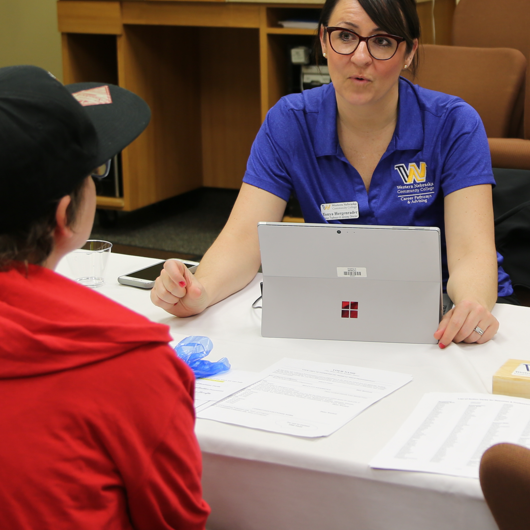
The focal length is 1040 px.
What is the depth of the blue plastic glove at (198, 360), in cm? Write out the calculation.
Edges: (185, 337), (216, 374)
Actual size: about 7.1 cm
Apparent size = sqrt((216 - 185)^2 + (374 - 337)^2) = 48 px
Depth = focal length * actual size / apparent size = 1040 * 7.1 / 48 = 153.8 cm
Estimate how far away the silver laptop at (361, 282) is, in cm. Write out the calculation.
Edges: (262, 280), (442, 285)
Actual size: about 28.0 cm
Apparent size = sqrt((442 - 262)^2 + (285 - 280)^2) = 180 px
Depth = focal length * actual size / apparent size = 1040 * 28.0 / 180 = 161.8 cm
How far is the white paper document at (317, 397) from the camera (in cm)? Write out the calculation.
Edges: (197, 416), (411, 379)
Actual size: about 29.3 cm
Apparent size = sqrt((411 - 197)^2 + (416 - 379)^2) = 217 px
Depth = focal length * actual size / apparent size = 1040 * 29.3 / 217 = 140.4 cm
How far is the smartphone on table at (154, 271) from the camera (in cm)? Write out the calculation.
Edges: (126, 285), (195, 260)
Actual size: about 13.6 cm
Apparent size = sqrt((195 - 126)^2 + (285 - 260)^2) = 73 px
Depth = focal length * actual size / apparent size = 1040 * 13.6 / 73 = 193.8 cm
